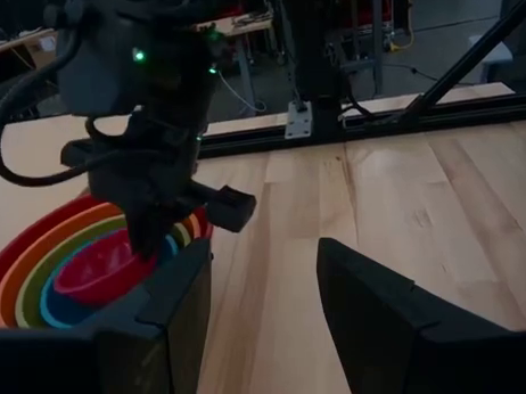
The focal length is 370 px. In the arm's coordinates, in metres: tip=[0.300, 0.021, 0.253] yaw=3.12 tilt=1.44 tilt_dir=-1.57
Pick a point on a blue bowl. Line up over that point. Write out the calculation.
Blue bowl: pixel (63, 312)
Going straight down, the gripper lands: below the picture
Gap right in the picture: about -0.236 m
Gap up in the picture: about 0.191 m
Picture right, in the arm's axes = (cos(yaw), sin(yaw)) = (cos(3.12), sin(3.12)) = (-1.000, 0.022)
Picture up, in the arm's axes = (-sin(yaw), cos(yaw)) = (-0.022, -1.000)
Move = gap right * picture right + gap up * picture up = -0.236 * (-1.000, 0.022) + 0.191 * (-0.022, -1.000) = (0.232, -0.196) m
New position = tip + move = (0.300, 0.021) + (0.232, -0.196) = (0.532, -0.175) m
Distance to move = sqrt(0.232^2 + (-0.196)^2) = 0.304 m
Already lined up (within 0.02 m)? 0.304 >= 0.02, so no
